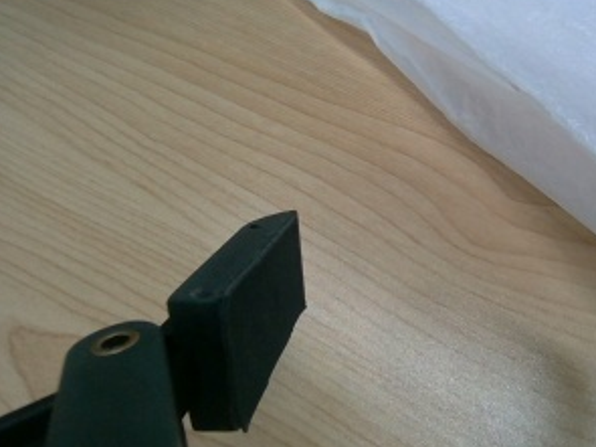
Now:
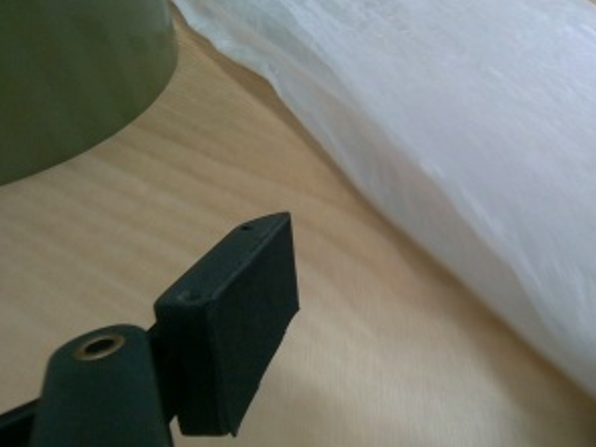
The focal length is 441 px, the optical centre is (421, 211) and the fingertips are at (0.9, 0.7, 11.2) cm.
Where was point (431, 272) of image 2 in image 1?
[525, 193]
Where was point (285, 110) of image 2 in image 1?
[383, 59]
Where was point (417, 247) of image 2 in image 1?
[510, 172]
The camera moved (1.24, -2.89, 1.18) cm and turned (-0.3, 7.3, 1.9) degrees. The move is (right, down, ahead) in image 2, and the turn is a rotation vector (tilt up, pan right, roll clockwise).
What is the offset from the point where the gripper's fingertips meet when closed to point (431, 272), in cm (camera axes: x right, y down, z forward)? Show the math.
Match in image 1: (525, 193)
Lens distortion: small
Without the rotation = (525, 193) rotated by (0.3, -7.3, -1.9) degrees = (466, 189)
Shift in y = 189 - 272 = -83 px
Pixels from centre = 189 - 211 = -22 px
Depth = (focal length * move down - pixels from centre * move ahead) / shift = (441 * (-2.89) - (-22) * 1.18) / (-83) = (-1274.49 - (-25.96)) / (-83) = -1248.53 / (-83) = 15.0 cm
Right of the camera = (x - centre x) * depth / focal length = (431 - 421) * 15.0 / 441 = 0.3 cm
Down from the camera = (y - centre y) * depth / focal length = (272 - 211) * 15.0 / 441 = 2.1 cm
Offset = (right, down, depth) - fingertips = (0.3, 2.1, 15.0) - (0.9, 0.7, 11.2) = (-0.6, 1.4, 3.8) cm
Between the fingers? no
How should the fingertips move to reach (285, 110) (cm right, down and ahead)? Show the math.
Match in image 1: (383, 59)
Lens distortion: small
Without the rotation = (383, 59) rotated by (0.3, -7.3, -1.9) degrees = (320, 56)
Shift in y = 56 - 110 = -54 px
Pixels from centre = 56 - 211 = -155 px
Depth = (focal length * move down - pixels from centre * move ahead) / shift = (441 * (-2.89) - (-155) * 1.18) / (-54) = (-1274.49 - (-182.9)) / (-54) = -1091.59 / (-54) = 20.2 cm
Right of the camera = (x - centre x) * depth / focal length = (285 - 421) * 20.2 / 441 = -6.2 cm
Down from the camera = (y - centre y) * depth / focal length = (110 - 211) * 20.2 / 441 = -4.6 cm
Offset = (right, down, depth) - fingertips = (-6.2, -4.6, 20.2) - (0.9, 0.7, 11.2) = (-7.1, -5.3, 9.0) cm
Between the fingers? no
